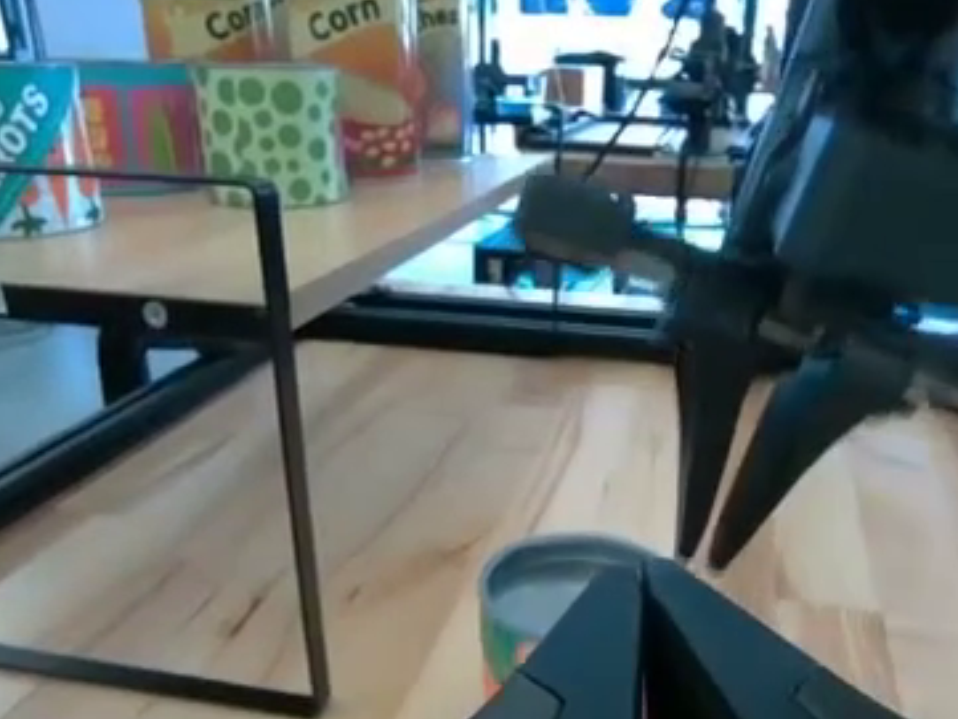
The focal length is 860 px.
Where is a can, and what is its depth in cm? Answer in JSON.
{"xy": [203, 6], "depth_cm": 44.6}
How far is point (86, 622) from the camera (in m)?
0.348
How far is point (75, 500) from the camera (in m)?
0.441
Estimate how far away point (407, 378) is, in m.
0.620
